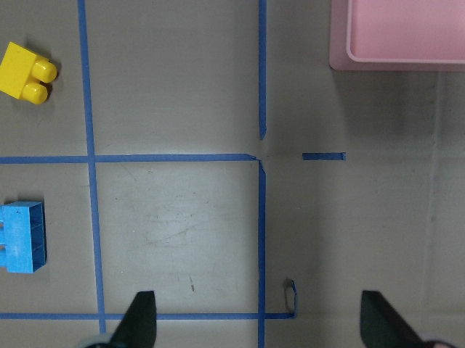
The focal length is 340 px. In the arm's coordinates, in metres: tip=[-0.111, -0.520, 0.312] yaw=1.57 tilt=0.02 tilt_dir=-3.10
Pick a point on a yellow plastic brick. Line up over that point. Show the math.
Yellow plastic brick: pixel (25, 69)
Where the gripper would land: (245, 194)
Error right in the image ≈ -0.277 m
Error up in the image ≈ 0.175 m
Image right, in the arm's axes = (cos(yaw), sin(yaw)) = (cos(1.57), sin(1.57)) = (0.001, 1.000)
Image up, in the arm's axes = (-sin(yaw), cos(yaw)) = (-1.000, 0.001)
Move = error right × image right + error up × image up = -0.277 × (0.001, 1.000) + 0.175 × (-1.000, 0.001) = (-0.175, -0.277) m
Target = tip + move = (-0.111, -0.520) + (-0.175, -0.277) = (-0.286, -0.797) m
Distance to move = √((-0.175)² + (-0.277)²) = 0.328 m
Lined up to begin with (within 0.02 m)? 0.328 ≥ 0.02, so no
